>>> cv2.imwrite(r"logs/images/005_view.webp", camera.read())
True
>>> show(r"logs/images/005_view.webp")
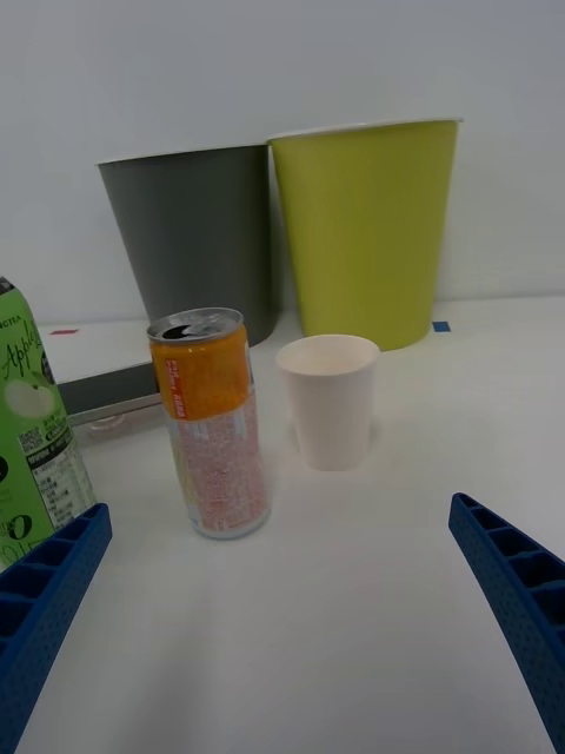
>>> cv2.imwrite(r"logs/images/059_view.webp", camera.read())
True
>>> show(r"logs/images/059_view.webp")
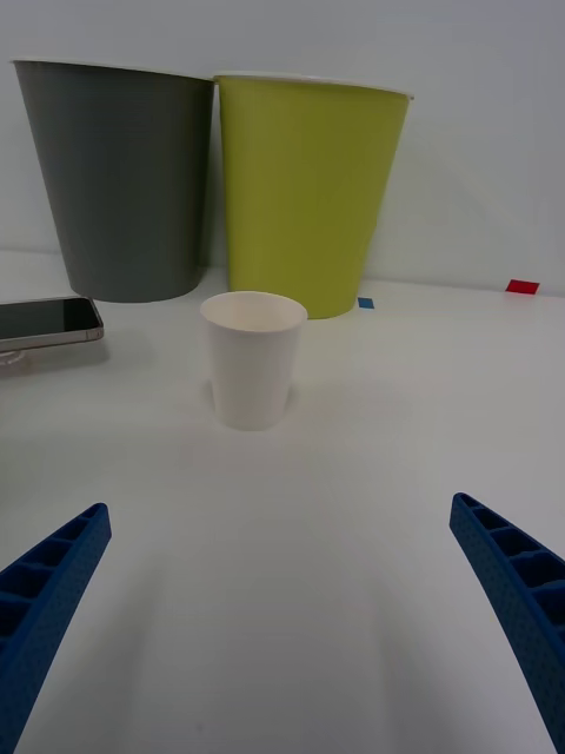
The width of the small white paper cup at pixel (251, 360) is 5.7 cm.
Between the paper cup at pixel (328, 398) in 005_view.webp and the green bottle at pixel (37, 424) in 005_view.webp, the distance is 16.9 cm.
